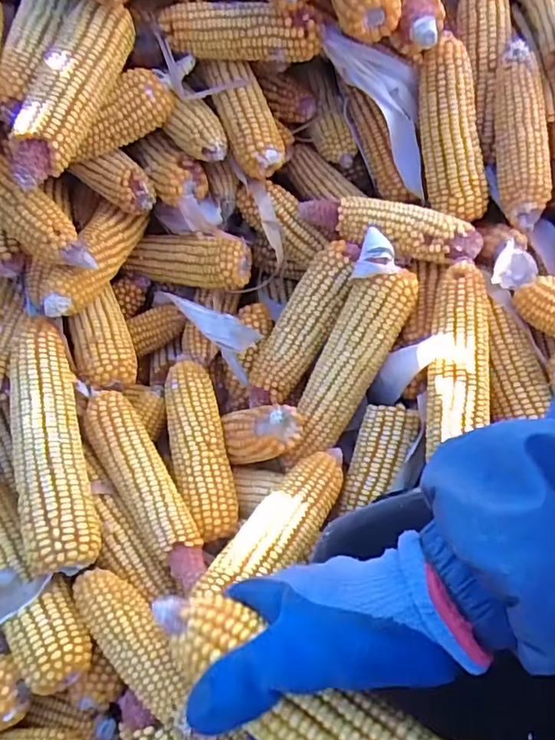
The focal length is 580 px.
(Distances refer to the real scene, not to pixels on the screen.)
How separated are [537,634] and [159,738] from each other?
1.092ft

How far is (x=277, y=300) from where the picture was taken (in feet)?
2.14

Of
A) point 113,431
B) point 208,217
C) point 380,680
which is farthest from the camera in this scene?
point 208,217

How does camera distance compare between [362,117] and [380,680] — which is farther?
[362,117]

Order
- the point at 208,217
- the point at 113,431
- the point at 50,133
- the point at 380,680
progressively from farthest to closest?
the point at 208,217 → the point at 113,431 → the point at 50,133 → the point at 380,680

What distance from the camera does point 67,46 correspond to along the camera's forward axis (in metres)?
0.49

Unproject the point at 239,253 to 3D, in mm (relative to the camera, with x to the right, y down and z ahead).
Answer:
(-39, -120, 597)

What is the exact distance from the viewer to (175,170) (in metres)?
0.58

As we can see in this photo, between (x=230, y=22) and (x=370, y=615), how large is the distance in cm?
51.3

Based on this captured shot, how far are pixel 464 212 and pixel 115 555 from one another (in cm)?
45.0

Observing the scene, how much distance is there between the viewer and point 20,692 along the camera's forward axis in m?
0.45

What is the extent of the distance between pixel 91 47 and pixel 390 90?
0.28 meters

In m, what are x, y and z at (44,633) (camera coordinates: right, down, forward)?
(-0.178, 0.201, 0.444)

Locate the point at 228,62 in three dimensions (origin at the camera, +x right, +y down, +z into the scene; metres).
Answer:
(-0.048, -0.300, 0.564)

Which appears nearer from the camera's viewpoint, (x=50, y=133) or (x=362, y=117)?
(x=50, y=133)

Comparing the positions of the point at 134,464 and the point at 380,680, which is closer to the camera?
the point at 380,680

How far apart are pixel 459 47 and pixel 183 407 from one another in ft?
1.38

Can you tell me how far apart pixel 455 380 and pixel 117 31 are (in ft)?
1.42

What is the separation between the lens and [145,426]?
0.57m

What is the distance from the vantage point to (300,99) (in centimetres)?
61.4

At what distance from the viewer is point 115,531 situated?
19.99 inches

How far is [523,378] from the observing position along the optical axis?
527 millimetres

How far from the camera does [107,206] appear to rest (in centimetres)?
61.0
